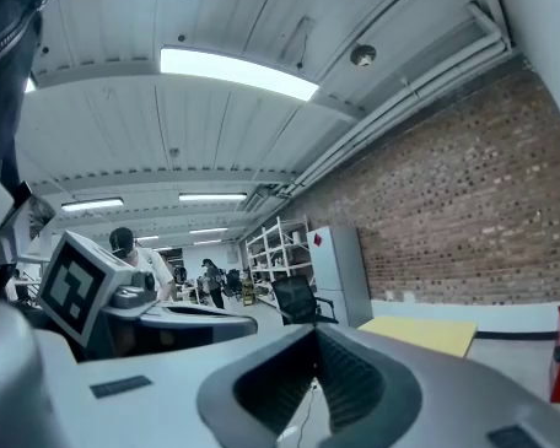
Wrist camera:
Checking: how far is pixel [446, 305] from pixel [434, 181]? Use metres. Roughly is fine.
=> Looks like 1.4 metres.
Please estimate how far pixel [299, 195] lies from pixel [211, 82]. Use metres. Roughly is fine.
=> Straight line: 2.8 metres.
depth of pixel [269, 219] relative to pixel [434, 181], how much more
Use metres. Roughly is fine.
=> 3.5 metres behind.
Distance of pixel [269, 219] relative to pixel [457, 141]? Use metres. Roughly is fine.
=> Best guess: 4.3 metres.
